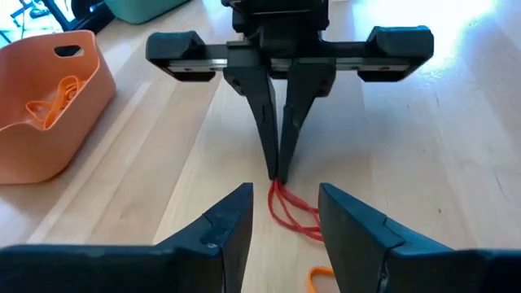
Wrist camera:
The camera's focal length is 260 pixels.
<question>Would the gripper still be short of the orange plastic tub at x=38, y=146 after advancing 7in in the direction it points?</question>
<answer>No</answer>
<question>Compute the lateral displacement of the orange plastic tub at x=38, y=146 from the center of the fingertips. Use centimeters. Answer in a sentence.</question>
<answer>The arm's lateral step to align the jaws with the orange plastic tub at x=38, y=146 is 17.5cm to the left.</answer>
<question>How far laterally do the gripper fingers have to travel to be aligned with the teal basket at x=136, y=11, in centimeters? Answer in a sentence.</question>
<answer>Compared with the fingertips, the teal basket at x=136, y=11 sits off to the side by 19.7cm to the left.</answer>
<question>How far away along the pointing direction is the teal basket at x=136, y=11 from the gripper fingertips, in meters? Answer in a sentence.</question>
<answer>The forward distance from the fingertips along the gripper's pointing direction to the teal basket at x=136, y=11 is 0.333m.</answer>
